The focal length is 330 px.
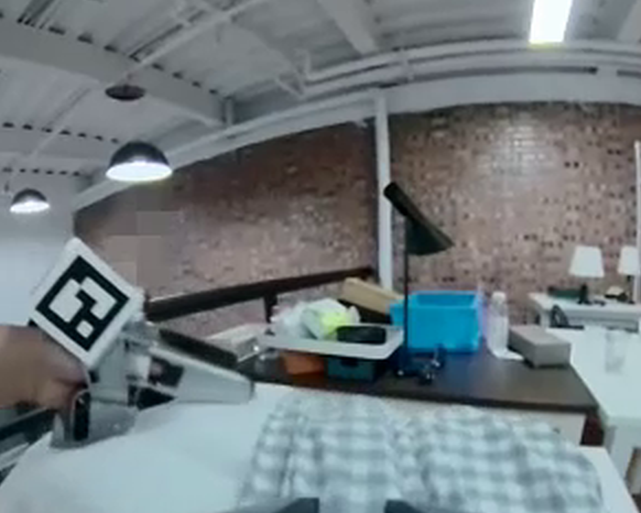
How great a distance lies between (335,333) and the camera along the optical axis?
89.7cm

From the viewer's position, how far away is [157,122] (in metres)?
4.137

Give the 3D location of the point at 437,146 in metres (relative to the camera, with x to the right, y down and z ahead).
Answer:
(0.999, -0.998, 2.863)

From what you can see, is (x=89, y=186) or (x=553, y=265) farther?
(x=89, y=186)

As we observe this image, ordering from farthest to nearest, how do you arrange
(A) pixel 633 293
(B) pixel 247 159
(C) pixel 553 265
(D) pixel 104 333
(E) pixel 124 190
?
(E) pixel 124 190 → (B) pixel 247 159 → (C) pixel 553 265 → (A) pixel 633 293 → (D) pixel 104 333

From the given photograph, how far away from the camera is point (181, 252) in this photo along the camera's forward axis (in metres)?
4.359

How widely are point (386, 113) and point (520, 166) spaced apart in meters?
1.262

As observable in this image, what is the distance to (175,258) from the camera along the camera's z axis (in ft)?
14.537

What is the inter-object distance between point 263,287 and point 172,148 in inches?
132.80

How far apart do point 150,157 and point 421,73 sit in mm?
2251

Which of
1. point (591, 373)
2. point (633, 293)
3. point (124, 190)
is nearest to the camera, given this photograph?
point (591, 373)

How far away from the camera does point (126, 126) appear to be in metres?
4.090

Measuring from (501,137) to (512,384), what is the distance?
8.393 feet

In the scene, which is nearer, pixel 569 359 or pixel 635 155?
pixel 569 359

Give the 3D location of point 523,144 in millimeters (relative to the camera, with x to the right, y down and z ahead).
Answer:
(1642, -1009, 2523)

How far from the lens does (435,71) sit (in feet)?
8.459

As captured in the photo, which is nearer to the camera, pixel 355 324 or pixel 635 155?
pixel 355 324

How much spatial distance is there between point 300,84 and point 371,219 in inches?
54.66

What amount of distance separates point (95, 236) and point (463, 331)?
6301 mm

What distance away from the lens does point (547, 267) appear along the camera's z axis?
7.875 ft

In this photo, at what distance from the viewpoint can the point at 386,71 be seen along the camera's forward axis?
267.0 centimetres

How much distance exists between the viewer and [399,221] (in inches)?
118.24

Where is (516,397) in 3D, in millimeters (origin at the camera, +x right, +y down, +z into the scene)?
(443, 300, 621)
